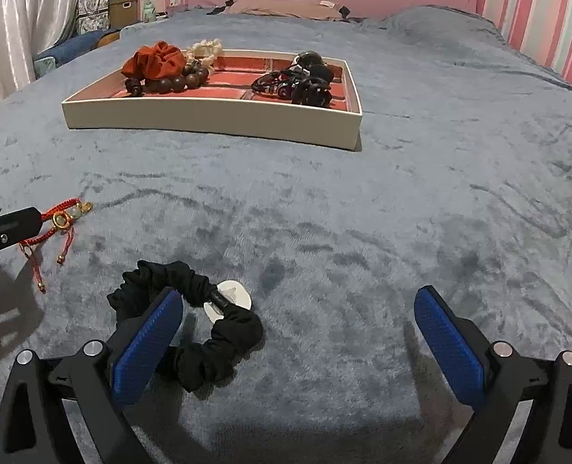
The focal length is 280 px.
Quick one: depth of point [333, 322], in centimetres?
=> 13 centimetres
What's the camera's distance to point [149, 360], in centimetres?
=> 8 centimetres
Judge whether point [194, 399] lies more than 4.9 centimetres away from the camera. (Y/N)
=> Y
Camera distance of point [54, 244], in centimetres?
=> 14 centimetres
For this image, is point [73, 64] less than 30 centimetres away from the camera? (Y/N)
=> N
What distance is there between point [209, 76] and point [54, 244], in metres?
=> 0.33 metres
